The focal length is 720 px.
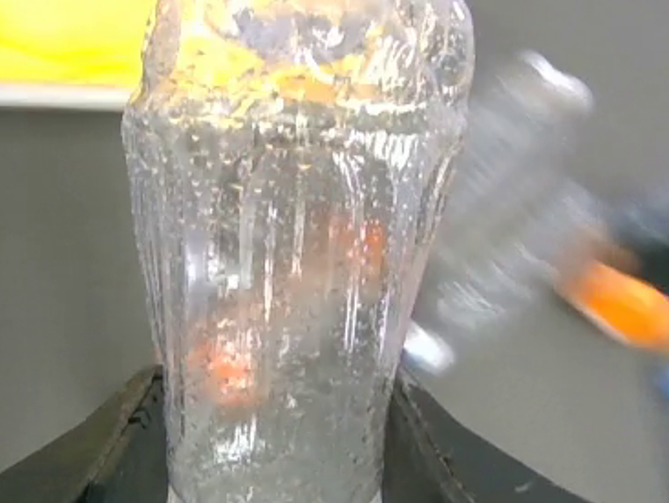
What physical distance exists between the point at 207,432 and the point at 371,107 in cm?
6.2

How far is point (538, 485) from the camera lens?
0.086 metres

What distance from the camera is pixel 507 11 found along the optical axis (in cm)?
69.8

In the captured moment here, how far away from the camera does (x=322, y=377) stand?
0.405 feet

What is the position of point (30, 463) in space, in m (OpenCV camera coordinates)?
(-0.040, 0.028, 0.089)

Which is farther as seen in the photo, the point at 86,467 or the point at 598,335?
the point at 598,335

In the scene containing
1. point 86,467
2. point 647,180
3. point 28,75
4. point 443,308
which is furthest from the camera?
point 647,180

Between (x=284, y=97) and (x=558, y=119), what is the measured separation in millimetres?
622

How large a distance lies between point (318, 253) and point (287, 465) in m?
0.040

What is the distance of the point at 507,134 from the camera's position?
65.3cm

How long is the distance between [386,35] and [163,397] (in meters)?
0.072

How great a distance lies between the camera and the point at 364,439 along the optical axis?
13.1cm

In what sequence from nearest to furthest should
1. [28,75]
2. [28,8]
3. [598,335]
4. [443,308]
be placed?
1. [28,8]
2. [28,75]
3. [443,308]
4. [598,335]

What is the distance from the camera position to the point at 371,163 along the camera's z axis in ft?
0.368

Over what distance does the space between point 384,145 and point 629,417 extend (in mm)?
613

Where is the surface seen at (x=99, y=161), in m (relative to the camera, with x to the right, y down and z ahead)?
(-0.173, -0.066, 0.515)

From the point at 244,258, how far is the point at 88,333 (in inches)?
15.99

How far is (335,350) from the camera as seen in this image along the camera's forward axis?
123 millimetres

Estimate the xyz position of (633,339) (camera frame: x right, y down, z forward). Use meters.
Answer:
(0.254, 0.076, 0.628)

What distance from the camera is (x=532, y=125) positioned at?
67.0 cm

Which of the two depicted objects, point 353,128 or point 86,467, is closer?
point 86,467

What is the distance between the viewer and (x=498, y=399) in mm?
599

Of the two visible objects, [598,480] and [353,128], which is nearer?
[353,128]
